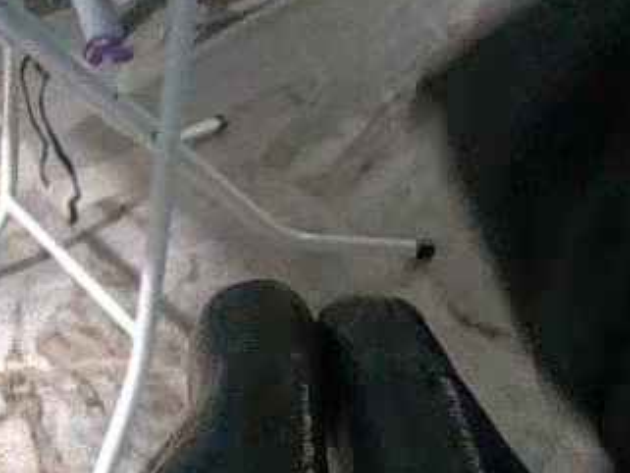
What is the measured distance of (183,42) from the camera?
2.452ft

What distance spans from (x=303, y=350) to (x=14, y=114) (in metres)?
1.037

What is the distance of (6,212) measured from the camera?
3.669 ft

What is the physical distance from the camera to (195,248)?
1.169 meters

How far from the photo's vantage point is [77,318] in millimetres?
1106

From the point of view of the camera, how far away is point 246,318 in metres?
0.086

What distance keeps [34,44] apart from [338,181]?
60.9 cm

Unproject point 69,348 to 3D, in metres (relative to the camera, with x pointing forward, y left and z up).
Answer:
(1.068, 0.333, -0.153)

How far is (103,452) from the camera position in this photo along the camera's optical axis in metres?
0.867

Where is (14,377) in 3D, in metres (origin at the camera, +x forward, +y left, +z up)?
(1.044, 0.402, -0.190)

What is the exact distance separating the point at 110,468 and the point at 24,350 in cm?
29.1

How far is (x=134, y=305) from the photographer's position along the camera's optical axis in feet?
3.637

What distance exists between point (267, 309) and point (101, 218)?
121.4 centimetres

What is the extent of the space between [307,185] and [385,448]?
1.172 meters

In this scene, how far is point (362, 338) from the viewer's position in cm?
8.3

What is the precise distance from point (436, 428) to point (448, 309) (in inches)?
38.06

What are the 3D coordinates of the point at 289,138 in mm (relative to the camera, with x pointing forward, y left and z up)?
(1328, 41, 158)

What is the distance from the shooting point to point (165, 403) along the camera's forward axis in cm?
97.8
